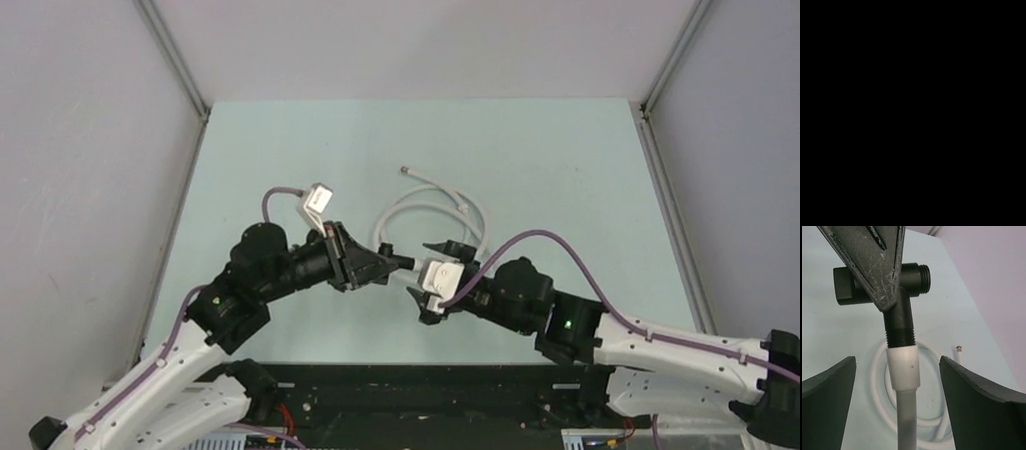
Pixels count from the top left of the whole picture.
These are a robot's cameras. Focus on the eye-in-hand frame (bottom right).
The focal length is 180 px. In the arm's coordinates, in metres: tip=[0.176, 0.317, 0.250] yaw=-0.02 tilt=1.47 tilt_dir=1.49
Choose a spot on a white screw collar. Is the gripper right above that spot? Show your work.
White screw collar: at (903, 366)
Going straight down, the gripper lands at: (897, 359)
Gap right in the image ≈ -0.008 m, ignoring height (the point only appears right of the landing spot because of the viewpoint)
Gap up in the image ≈ -0.016 m
Image right, in the arm's axes = (cos(yaw), sin(yaw)) = (cos(-0.02), sin(-0.02)) = (1.000, -0.020)
Image up, in the arm's axes = (-sin(yaw), cos(yaw)) = (0.020, 1.000)
Move = gap right × image right + gap up × image up = -0.008 × (1.000, -0.020) + (-0.016) × (0.020, 1.000) = (-0.008, -0.016) m
Goal = tip + move = (0.176, 0.317) + (-0.008, -0.016) = (0.168, 0.301) m
Distance to move = √((-0.008)² + (-0.016)²) = 0.018 m
Lined up (within 0.02 m)? 0.018 < 0.02, so yes
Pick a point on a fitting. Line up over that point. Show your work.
Fitting: at (908, 277)
Going straight down, the gripper lands at: (897, 359)
Gap right in the image ≈ -0.019 m, ignoring height (the point only appears right of the landing spot because of the viewpoint)
Gap up in the image ≈ 0.035 m
Image right, in the arm's axes = (cos(yaw), sin(yaw)) = (cos(-0.02), sin(-0.02)) = (1.000, -0.020)
Image up, in the arm's axes = (-sin(yaw), cos(yaw)) = (0.020, 1.000)
Move = gap right × image right + gap up × image up = -0.019 × (1.000, -0.020) + 0.035 × (0.020, 1.000) = (-0.018, 0.035) m
Goal = tip + move = (0.176, 0.317) + (-0.018, 0.035) = (0.158, 0.352) m
Distance to move = √((-0.018)² + 0.035²) = 0.039 m
Lined up before the move (within 0.02 m)? 0.039 ≥ 0.02, so no
